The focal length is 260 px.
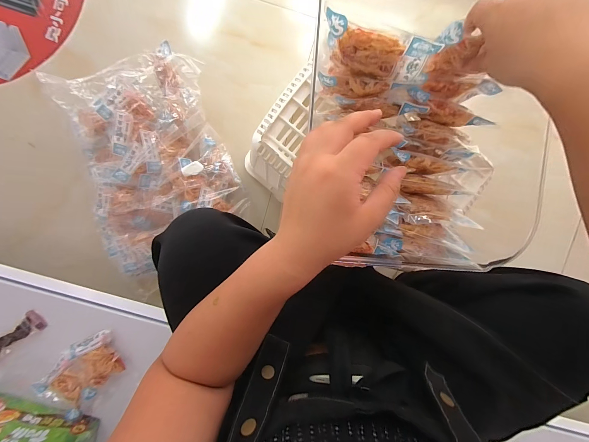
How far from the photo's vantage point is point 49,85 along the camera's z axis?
1.792ft

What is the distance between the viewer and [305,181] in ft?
0.62

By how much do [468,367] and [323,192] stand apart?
313mm

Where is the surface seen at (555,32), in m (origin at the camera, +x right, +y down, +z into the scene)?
(0.204, -0.147, 0.204)

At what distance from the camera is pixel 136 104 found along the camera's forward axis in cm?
54.4

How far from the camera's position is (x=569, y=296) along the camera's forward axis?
0.949 feet

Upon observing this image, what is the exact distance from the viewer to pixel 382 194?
0.644ft

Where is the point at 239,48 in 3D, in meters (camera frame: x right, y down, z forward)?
(-0.134, -0.421, 0.640)

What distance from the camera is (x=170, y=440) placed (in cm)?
20.3

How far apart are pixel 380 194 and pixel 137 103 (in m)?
0.57

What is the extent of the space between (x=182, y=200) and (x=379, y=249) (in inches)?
16.45

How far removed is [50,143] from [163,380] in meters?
0.71

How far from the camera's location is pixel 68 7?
0.60 metres

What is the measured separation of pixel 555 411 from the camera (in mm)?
313

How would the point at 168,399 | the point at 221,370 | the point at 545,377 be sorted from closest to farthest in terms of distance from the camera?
the point at 168,399, the point at 221,370, the point at 545,377

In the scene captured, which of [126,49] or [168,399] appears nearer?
[168,399]

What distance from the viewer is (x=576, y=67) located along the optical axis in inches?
7.82

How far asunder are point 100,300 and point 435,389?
3.195 feet

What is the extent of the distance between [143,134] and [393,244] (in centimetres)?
54.0

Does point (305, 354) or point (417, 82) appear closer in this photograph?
point (417, 82)

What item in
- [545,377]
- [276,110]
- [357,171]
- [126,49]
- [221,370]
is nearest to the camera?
[357,171]

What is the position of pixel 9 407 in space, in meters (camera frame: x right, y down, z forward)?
(-0.568, 0.372, 0.522)

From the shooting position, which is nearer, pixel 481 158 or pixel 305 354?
pixel 305 354
